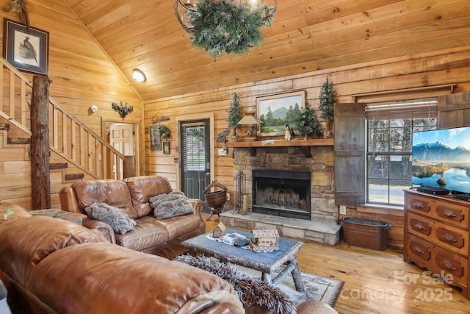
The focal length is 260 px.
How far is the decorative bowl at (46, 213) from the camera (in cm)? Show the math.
Opposite edges: (29, 212), (58, 212)
Real size ≈ 29.6 cm
Size in the image = 58 - 29 = 29 px
Distance = focal length × real size / size in the image = 260 × 29.6 / 29 = 265.4 cm
